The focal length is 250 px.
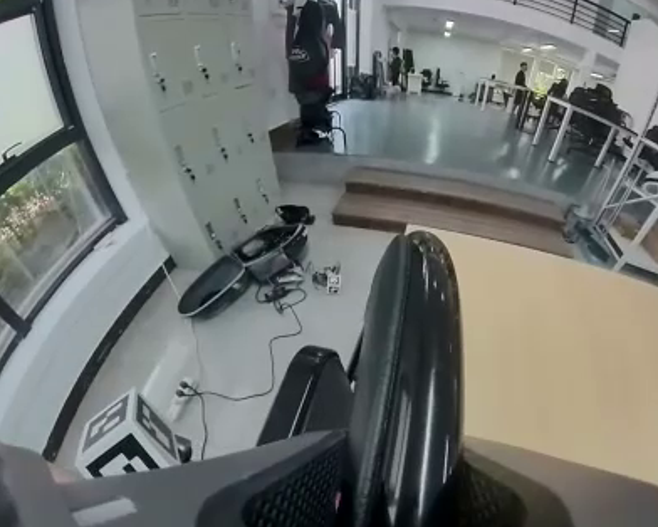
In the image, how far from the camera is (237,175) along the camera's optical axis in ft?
5.248

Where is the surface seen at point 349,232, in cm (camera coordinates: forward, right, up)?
(177.9, 14.1, 21.7)

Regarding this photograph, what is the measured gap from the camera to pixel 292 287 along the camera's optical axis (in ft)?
4.642

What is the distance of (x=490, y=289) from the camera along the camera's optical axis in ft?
1.116

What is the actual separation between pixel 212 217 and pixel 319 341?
3.080 ft

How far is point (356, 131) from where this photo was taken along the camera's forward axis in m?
2.693

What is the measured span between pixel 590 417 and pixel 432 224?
1568mm

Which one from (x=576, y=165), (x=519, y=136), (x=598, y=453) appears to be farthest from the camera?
(x=519, y=136)

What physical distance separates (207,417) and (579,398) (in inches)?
47.99

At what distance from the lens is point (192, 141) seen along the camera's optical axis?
1.229 m

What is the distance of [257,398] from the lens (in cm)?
98.2

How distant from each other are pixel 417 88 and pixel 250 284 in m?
5.607

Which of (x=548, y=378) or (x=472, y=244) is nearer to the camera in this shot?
(x=548, y=378)

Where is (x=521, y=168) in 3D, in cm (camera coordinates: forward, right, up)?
(193.2, 173.5, 97.0)

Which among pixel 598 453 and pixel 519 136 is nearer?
pixel 598 453

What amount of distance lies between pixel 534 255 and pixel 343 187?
2.050m

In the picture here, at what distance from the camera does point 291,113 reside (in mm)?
2718

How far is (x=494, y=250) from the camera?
1.329 feet

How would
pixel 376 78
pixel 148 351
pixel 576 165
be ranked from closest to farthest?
pixel 148 351 → pixel 576 165 → pixel 376 78

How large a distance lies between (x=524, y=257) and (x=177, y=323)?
1584 millimetres

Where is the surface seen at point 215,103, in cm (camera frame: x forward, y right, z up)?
(129.7, -63.5, 87.3)

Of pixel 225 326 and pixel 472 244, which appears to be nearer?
pixel 472 244

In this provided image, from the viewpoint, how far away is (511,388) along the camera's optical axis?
225 mm
